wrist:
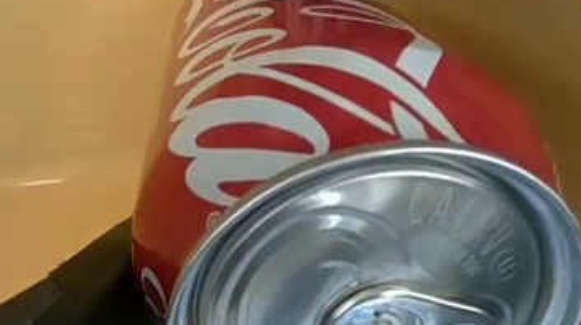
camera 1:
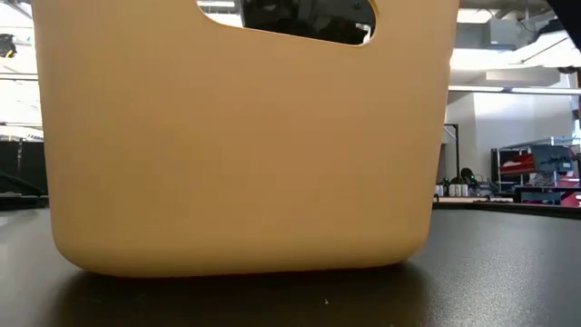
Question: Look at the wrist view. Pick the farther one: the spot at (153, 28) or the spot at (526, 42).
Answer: spot at (153, 28)

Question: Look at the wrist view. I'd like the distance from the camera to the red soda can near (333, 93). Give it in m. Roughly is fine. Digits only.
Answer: 0.06

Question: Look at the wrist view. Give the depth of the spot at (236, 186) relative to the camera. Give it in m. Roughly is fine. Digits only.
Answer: 0.06

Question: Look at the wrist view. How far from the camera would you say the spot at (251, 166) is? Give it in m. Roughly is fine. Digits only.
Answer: 0.06

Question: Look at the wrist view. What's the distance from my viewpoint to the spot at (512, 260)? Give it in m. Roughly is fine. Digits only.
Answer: 0.07

